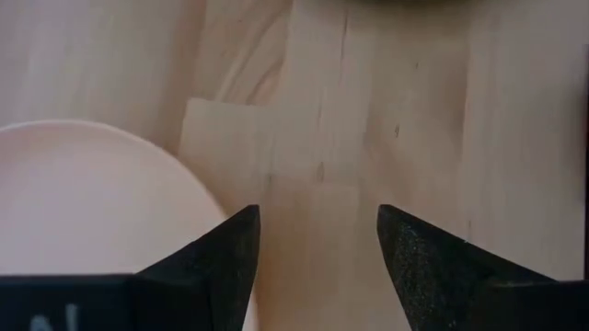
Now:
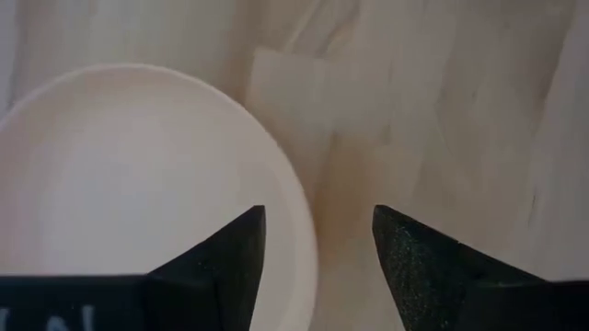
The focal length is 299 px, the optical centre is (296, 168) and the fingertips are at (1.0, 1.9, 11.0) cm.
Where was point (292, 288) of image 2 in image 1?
out of view
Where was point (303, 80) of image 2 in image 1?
[235, 126]
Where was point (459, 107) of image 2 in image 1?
[386, 142]
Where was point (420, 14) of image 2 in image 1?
[340, 60]
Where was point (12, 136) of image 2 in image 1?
out of view
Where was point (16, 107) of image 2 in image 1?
out of view
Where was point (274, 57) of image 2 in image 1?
[206, 106]
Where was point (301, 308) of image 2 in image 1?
out of view
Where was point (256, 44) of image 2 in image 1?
[188, 95]
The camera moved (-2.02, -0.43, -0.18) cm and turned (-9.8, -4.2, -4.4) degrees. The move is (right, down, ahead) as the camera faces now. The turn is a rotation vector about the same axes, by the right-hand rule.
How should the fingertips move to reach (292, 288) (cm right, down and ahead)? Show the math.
In image 1: out of view, so can't triangulate
Estimated depth ≈ 14.9 cm
Right of the camera = (x − centre x) × depth / focal length = (292 − 296) × 14.9 / 299 = -0.2 cm
Down from the camera = (y − centre y) × depth / focal length = (288 − 168) × 14.9 / 299 = 6.0 cm
From the fingertips = (right, down, depth) − fingertips = (-0.2, 6.0, 14.9) − (1.0, 1.9, 11.0) = (-1.2, 4.1, 3.9) cm
Is that point where the fingertips would close? no
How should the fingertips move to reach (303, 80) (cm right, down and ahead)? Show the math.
In image 1: (235, 126)
Lens distortion: small
Corrected for the turn = (235, 126) rotated by (9.8, 4.2, 4.4) degrees = (261, 69)
Shift in x = 261 − 303 = -42 px
Pixels from centre = 261 − 296 = -35 px
Depth = (focal length × move right − pixels from centre × move ahead) / shift = (299 × (-2.02) − (-35) × (-0.18)) / (-42) = (-603.98 − 6.3) / (-42) = -610.28 / (-42) = 14.5 cm
Right of the camera = (x − centre x) × depth / focal length = (303 − 296) × 14.5 / 299 = 0.3 cm
Down from the camera = (y − centre y) × depth / focal length = (80 − 168) × 14.5 / 299 = -4.3 cm
From the fingertips = (right, down, depth) − fingertips = (0.3, -4.3, 14.5) − (1.0, 1.9, 11.0) = (-0.7, -6.2, 3.5) cm
Is that point where the fingertips would close? no
